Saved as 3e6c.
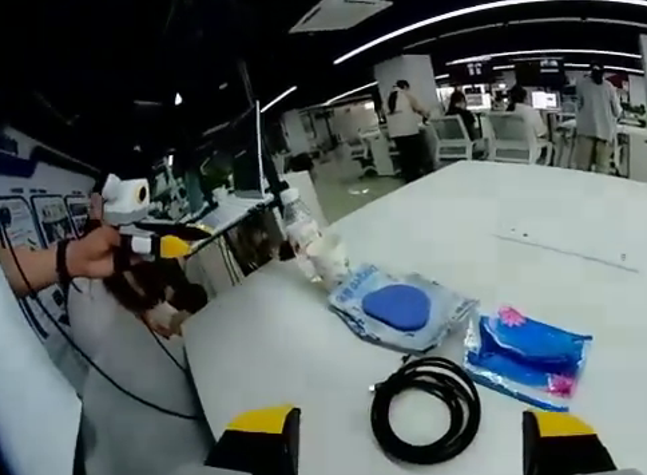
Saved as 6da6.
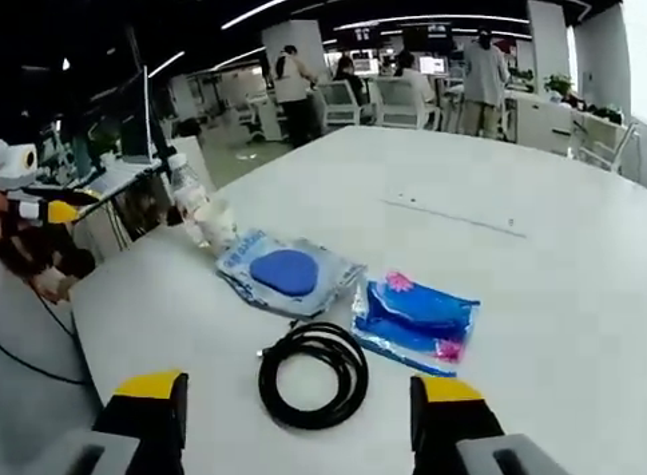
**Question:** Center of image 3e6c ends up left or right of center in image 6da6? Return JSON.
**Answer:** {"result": "left"}

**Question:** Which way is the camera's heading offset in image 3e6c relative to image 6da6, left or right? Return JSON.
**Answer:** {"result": "left"}

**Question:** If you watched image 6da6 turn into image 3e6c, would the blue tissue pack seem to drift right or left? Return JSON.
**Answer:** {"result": "right"}

